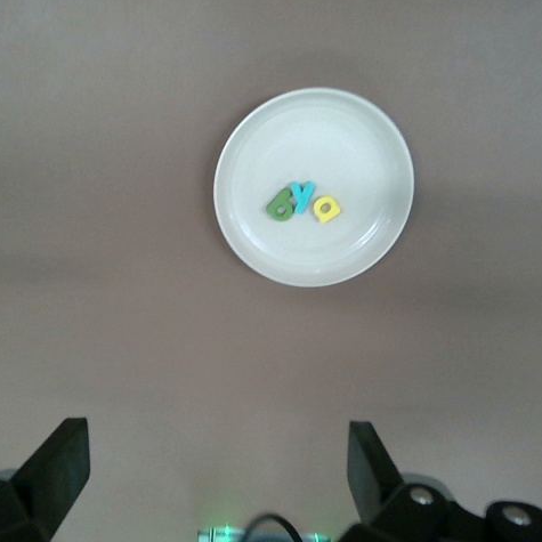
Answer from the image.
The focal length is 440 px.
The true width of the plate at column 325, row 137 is 20 centimeters.
